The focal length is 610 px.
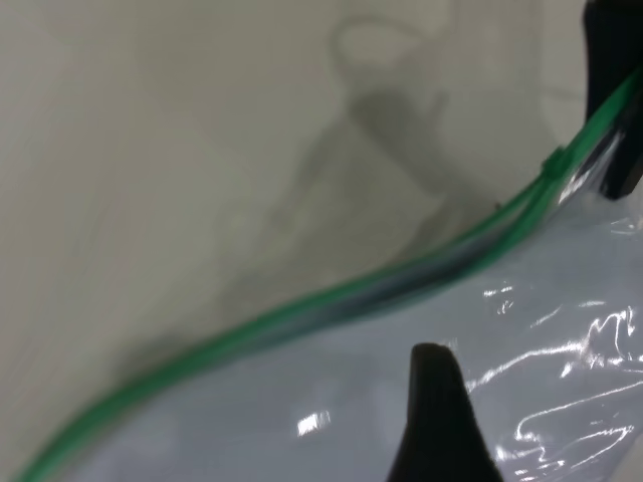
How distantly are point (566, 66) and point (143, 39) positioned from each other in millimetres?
262

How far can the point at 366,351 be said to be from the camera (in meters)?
0.331

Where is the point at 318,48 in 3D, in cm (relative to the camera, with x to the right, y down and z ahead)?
(-0.6, -12.1, 37.2)

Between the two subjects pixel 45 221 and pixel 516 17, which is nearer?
pixel 45 221

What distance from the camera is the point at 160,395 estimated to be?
0.317 metres

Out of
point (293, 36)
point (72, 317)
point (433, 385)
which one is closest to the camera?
point (433, 385)

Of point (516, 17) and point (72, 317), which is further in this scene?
point (516, 17)

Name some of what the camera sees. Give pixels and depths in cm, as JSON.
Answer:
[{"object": "zipper", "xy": [301, 307], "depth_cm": 33.6}, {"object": "bag", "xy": [331, 403], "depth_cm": 32.7}]

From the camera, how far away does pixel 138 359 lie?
1.047 ft

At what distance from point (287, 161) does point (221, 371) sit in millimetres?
123

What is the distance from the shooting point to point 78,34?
349mm

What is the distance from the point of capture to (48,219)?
1.069 ft

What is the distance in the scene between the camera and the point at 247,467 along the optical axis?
1.036 feet

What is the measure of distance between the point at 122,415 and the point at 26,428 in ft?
0.148

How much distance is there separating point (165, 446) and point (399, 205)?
182 mm

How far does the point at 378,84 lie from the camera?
37.4cm

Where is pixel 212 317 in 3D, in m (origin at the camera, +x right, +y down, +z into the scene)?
(-0.062, 0.037, 0.329)

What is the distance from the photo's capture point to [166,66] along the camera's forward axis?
0.354 meters
